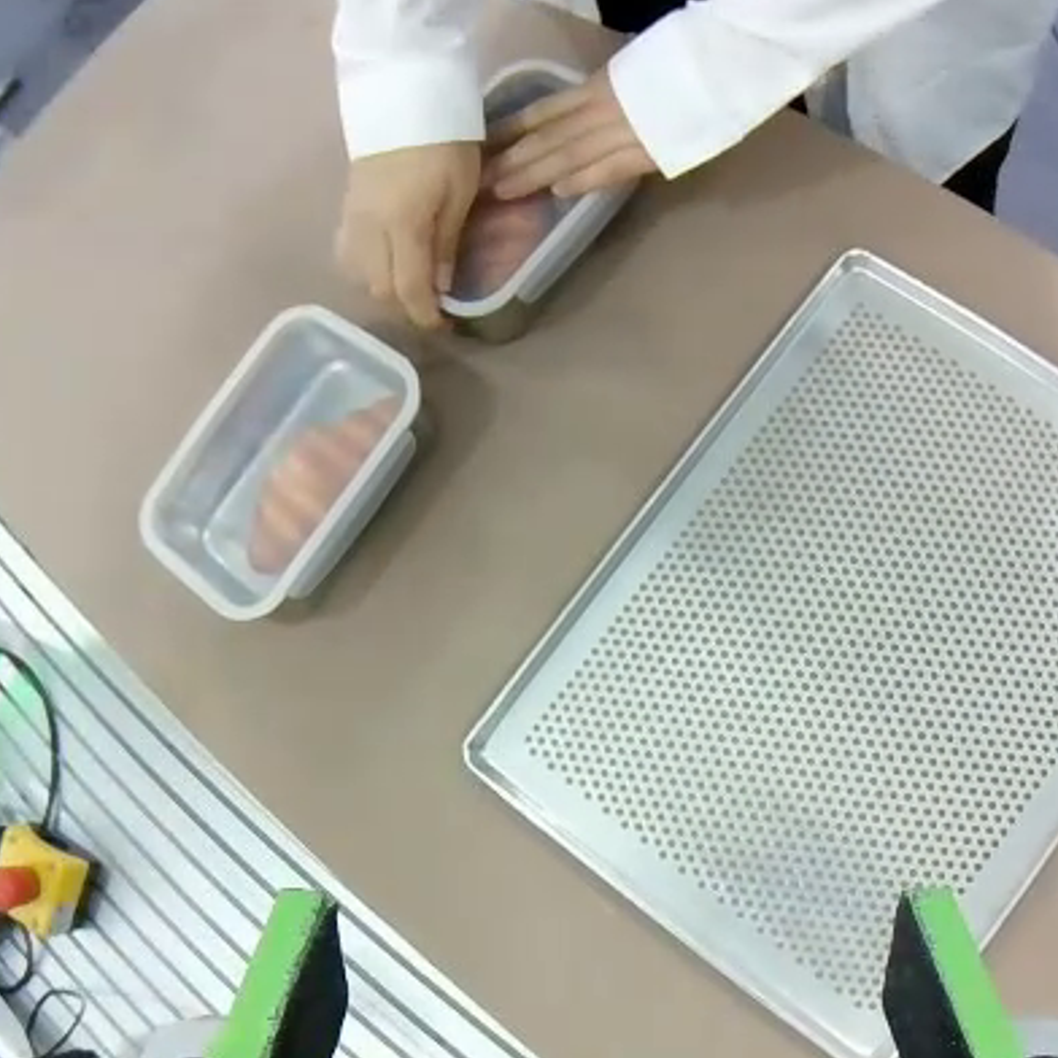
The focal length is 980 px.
True or false: the bread located at (322,460) is not larger than the perforated silver metal tray located at (848,676) in real life?
Answer:
true
A snug case is made for the perforated silver metal tray located at (848,676) and another for the bread located at (322,460). Which case should the gripper reach for to store the perforated silver metal tray located at (848,676), the smaller box or the bigger box?
Answer:
the bigger box
